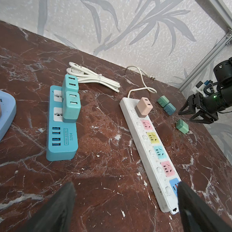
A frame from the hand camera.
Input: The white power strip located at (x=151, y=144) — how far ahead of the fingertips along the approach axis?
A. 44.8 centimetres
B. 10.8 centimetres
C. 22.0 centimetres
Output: C. 22.0 centimetres
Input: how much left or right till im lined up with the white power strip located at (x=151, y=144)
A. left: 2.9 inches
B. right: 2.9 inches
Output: B. right: 2.9 inches
